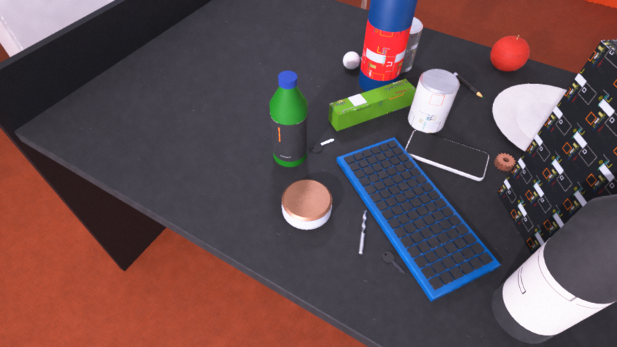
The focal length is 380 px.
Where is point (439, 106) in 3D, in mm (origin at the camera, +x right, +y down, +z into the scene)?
(249, -127, 727)

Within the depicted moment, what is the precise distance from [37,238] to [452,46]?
1475 millimetres

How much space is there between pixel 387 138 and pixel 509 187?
0.239 m

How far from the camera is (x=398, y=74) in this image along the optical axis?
837mm

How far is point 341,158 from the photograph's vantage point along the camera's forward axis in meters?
0.724

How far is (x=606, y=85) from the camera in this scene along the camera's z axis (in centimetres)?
45.5

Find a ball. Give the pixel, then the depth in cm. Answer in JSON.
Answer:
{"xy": [351, 60], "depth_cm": 88.8}

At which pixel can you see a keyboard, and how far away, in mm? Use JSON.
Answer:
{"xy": [417, 218], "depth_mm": 644}

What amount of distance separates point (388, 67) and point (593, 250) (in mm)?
534

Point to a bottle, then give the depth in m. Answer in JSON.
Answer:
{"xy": [288, 121], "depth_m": 0.634}

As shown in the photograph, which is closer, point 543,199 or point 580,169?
point 580,169

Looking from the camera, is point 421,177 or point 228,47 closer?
point 421,177

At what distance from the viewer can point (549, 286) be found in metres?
0.440

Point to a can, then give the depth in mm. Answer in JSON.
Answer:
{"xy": [433, 100], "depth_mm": 719}

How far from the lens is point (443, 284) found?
0.569m

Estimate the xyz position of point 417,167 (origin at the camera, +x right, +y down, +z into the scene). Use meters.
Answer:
(0.203, -0.011, 0.713)

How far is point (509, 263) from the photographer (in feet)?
2.005

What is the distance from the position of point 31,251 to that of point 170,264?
0.485 meters

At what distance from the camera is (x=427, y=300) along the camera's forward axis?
0.571 m

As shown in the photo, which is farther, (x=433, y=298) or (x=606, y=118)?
(x=433, y=298)

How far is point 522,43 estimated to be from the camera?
86.8cm
